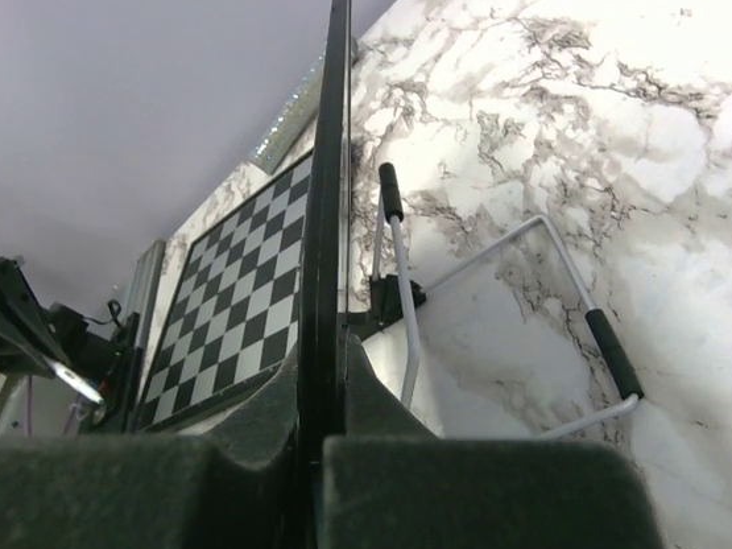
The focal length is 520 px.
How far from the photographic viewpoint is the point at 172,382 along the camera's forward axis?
563mm

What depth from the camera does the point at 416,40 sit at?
0.646 m

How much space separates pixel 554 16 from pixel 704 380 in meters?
0.365

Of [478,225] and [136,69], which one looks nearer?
[478,225]

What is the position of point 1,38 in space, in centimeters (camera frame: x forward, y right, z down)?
(72.9, -52.7, -34.1)

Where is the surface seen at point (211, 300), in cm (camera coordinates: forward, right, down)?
(60.4, -18.1, 3.0)

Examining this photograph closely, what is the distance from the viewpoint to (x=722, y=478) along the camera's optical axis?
8.40 inches

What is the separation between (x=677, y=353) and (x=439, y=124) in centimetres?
32.3

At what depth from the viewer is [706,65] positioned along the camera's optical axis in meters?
0.327

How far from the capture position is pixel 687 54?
1.120 ft

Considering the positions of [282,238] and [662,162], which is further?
[282,238]

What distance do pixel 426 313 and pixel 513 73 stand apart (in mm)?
241

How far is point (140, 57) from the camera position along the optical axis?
0.779 metres

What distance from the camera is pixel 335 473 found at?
3.3cm

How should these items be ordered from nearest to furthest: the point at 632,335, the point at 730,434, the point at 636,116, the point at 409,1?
the point at 730,434, the point at 632,335, the point at 636,116, the point at 409,1

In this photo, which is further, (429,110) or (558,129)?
(429,110)

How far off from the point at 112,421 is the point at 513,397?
22.43 inches

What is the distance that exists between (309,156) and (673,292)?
453 millimetres

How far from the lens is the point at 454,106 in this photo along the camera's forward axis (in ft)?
1.651

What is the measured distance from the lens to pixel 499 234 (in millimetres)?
373

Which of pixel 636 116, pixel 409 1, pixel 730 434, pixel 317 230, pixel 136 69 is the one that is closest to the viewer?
pixel 317 230

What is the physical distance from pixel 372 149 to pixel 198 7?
403mm

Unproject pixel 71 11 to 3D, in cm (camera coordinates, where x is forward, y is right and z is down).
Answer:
(72.6, -42.3, -37.8)
